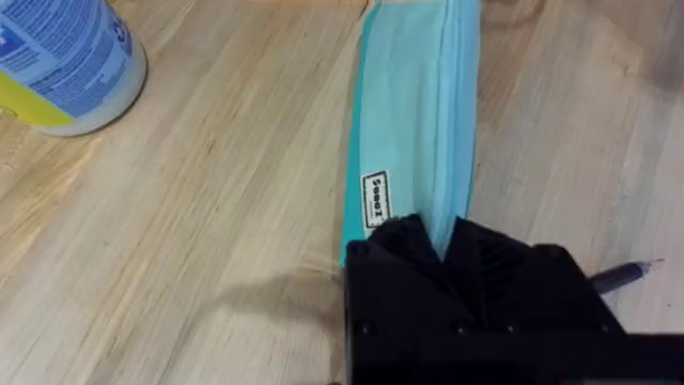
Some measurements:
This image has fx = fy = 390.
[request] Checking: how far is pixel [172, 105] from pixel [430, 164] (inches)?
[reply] 8.6
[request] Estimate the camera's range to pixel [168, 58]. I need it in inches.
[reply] 12.7
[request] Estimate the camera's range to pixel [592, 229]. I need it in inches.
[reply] 10.5
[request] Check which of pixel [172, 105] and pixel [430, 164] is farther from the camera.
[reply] pixel [172, 105]
